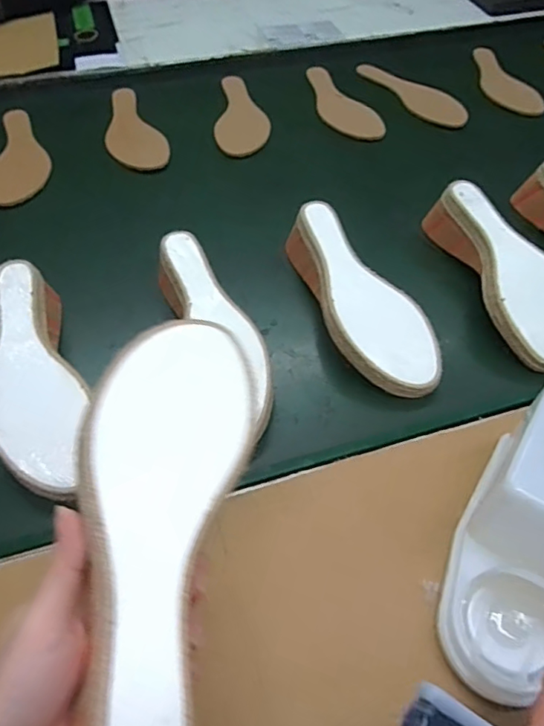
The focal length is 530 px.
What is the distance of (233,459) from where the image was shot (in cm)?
27.8

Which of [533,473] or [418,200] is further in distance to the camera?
[418,200]

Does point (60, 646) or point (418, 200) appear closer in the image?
point (60, 646)

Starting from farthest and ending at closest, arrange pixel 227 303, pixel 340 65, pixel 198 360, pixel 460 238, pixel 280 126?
pixel 340 65
pixel 280 126
pixel 460 238
pixel 227 303
pixel 198 360

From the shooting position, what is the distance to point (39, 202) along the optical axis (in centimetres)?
67.9

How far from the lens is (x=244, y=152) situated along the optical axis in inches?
30.03

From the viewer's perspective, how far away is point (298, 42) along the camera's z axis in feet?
3.153

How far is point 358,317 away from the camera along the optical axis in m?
0.512

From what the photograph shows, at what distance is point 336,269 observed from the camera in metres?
0.531

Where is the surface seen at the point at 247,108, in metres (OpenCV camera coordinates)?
(-0.039, -0.397, 0.825)

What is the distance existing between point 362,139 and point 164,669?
75.3 centimetres

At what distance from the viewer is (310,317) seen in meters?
0.569

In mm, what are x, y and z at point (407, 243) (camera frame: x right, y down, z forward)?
(170, -150, 662)

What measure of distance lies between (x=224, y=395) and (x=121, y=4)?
1.051 meters

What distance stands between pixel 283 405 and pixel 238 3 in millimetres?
939

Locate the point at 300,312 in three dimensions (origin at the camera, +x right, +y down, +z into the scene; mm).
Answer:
(31, -55, 573)

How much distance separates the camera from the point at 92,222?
0.653m

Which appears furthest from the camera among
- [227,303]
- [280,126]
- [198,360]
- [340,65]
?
[340,65]

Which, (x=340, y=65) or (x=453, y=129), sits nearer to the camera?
(x=453, y=129)

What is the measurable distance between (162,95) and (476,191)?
1.757ft

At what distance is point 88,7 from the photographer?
1.008 m

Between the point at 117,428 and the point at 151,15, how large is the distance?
1022 millimetres

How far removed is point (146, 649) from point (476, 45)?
3.644 feet
